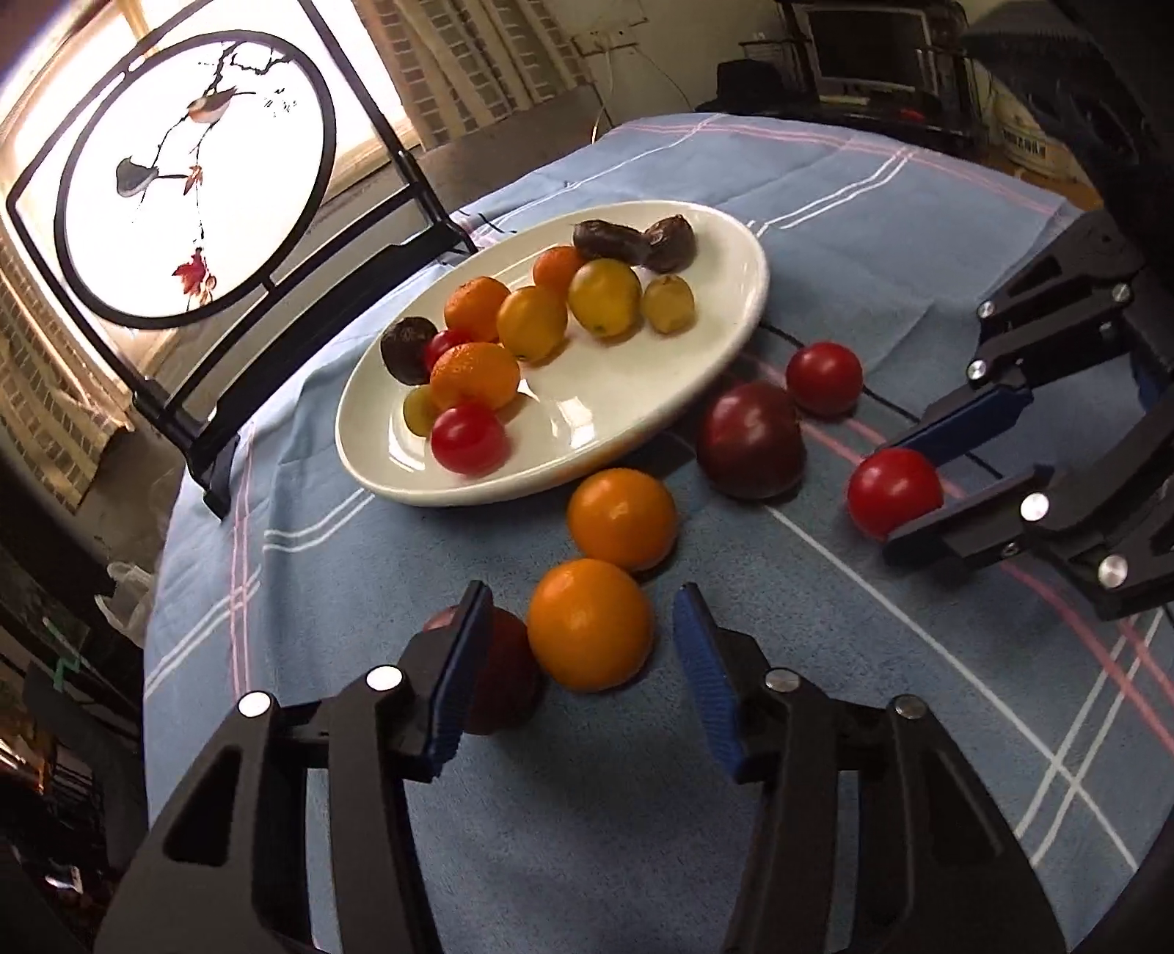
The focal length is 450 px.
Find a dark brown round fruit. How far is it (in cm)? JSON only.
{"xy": [752, 455], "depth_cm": 13.1}
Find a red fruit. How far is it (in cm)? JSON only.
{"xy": [894, 488], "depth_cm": 10.1}
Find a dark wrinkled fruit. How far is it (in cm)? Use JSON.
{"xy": [401, 346], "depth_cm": 24.0}
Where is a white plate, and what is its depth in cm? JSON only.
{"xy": [601, 398], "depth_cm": 20.2}
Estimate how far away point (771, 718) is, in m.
0.065
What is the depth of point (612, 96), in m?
0.873
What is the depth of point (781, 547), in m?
0.137
